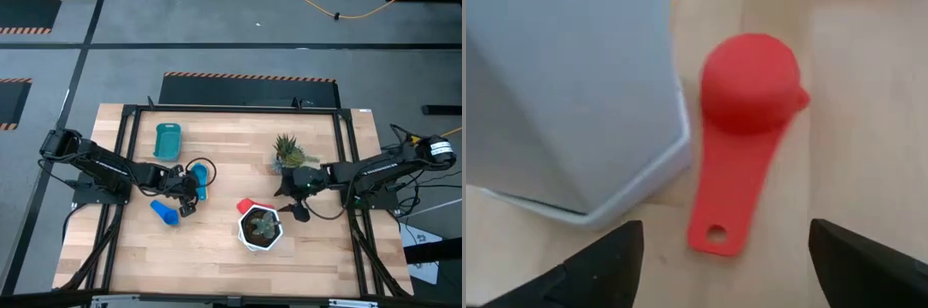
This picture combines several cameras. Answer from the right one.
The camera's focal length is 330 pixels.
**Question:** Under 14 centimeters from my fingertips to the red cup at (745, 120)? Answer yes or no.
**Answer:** Yes

